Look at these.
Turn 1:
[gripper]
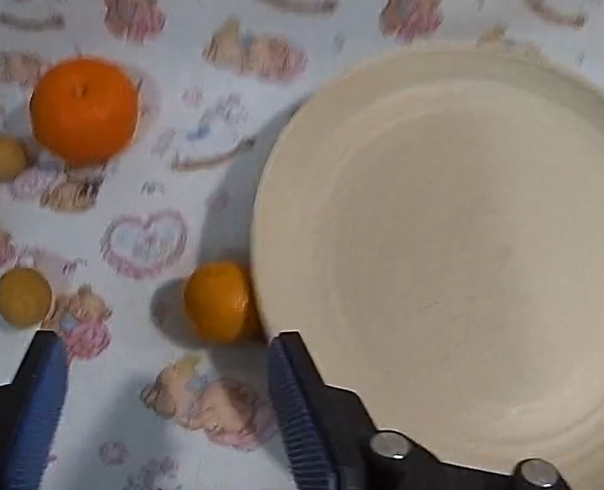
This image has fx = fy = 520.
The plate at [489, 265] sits 7.7 inches from the camera.
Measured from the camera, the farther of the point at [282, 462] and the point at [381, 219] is the point at [381, 219].
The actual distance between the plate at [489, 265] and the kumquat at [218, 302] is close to 4.1 inches.
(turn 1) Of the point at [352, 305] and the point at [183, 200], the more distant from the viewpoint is the point at [183, 200].
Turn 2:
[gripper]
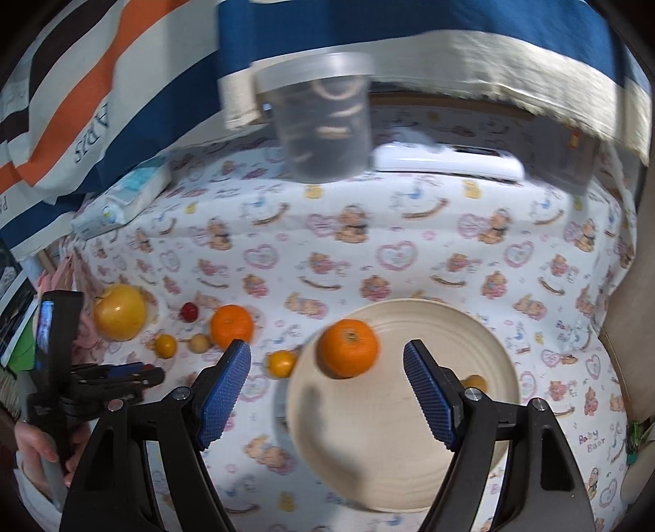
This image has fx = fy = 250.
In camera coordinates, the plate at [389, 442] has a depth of 6.4 inches.
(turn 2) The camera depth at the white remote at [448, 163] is 6.9 inches.
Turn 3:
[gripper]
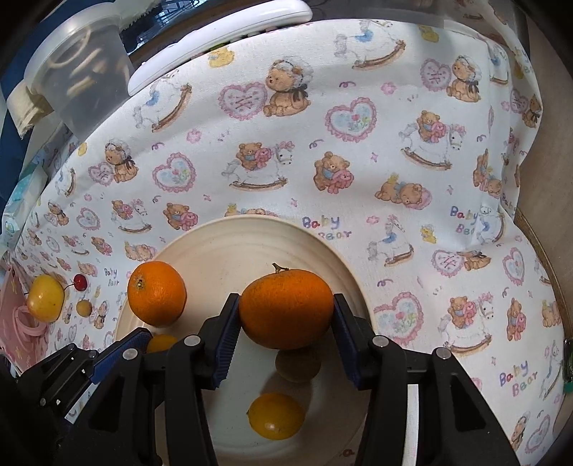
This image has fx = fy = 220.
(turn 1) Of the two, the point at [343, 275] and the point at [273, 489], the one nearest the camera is the point at [273, 489].
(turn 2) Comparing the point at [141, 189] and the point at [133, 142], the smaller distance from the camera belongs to the point at [133, 142].
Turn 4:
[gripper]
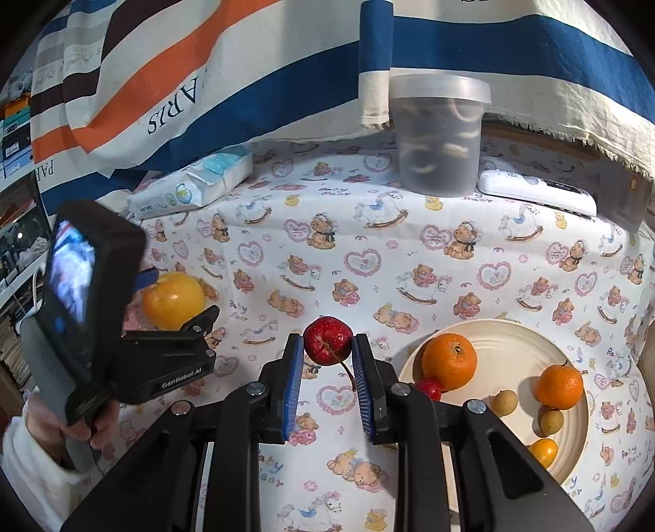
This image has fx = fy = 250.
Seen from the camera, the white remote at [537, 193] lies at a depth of 6.4 inches.
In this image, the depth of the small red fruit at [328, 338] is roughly 4.8 inches.
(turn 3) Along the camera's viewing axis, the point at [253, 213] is 7.0 inches out.
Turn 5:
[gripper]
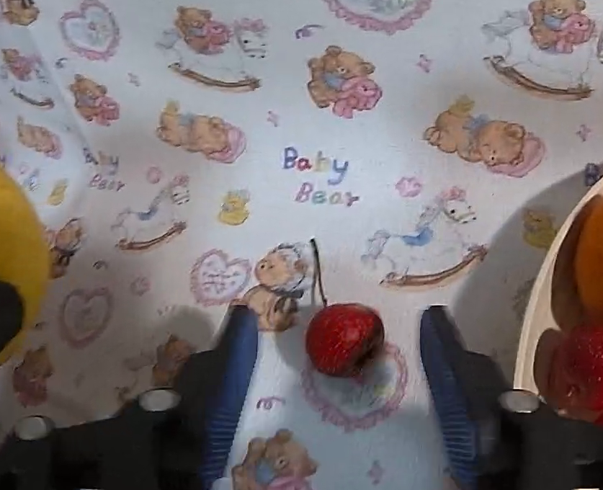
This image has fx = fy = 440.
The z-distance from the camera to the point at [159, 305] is 7.3 inches.
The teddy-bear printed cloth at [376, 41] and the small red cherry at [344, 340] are 4.0 inches apart.
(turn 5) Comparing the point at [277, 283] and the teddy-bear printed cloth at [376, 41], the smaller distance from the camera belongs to the teddy-bear printed cloth at [376, 41].
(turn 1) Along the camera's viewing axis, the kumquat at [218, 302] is 6.6 inches out.
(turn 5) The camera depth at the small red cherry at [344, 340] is 5.3 inches.
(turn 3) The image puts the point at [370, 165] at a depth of 5.8 inches.
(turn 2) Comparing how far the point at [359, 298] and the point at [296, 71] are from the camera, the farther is the point at [359, 298].
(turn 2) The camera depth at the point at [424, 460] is 5.7 inches.
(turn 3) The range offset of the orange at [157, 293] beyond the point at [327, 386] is 1.2 inches.
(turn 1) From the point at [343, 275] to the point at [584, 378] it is 4.1 inches.
